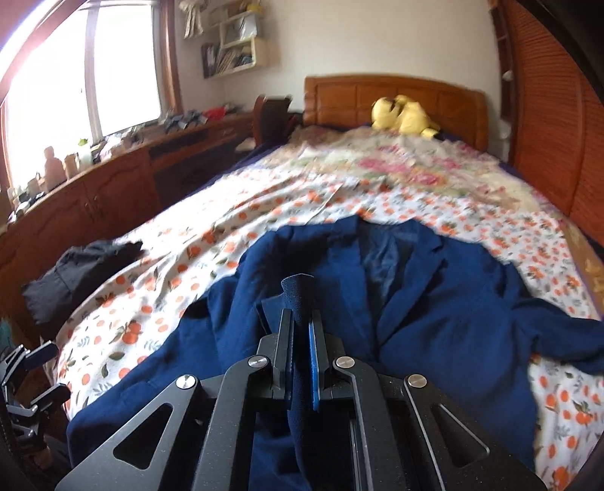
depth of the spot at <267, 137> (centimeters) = 120.1
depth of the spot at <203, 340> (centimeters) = 28.5
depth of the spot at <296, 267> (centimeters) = 39.9
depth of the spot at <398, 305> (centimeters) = 30.9
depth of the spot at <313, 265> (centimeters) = 40.3
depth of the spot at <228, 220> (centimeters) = 52.2
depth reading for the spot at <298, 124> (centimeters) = 148.7
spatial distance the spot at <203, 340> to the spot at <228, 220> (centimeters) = 31.3
